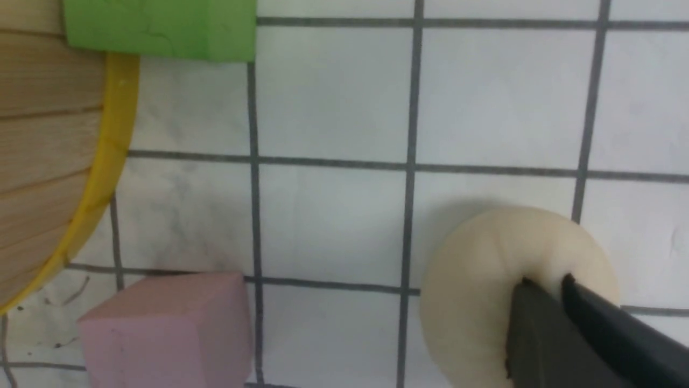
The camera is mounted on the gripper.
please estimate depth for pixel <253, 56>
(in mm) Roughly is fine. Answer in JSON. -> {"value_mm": 144}
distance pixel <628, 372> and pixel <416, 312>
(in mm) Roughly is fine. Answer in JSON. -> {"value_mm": 81}
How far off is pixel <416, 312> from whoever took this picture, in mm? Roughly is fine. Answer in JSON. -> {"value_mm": 157}
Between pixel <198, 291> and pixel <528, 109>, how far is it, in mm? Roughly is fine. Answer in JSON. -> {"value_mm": 108}
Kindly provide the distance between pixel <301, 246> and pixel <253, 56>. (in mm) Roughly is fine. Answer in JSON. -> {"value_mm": 60}
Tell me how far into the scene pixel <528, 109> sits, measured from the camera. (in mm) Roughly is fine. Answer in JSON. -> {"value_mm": 138}
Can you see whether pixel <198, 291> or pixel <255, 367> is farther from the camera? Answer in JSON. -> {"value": "pixel <255, 367>"}
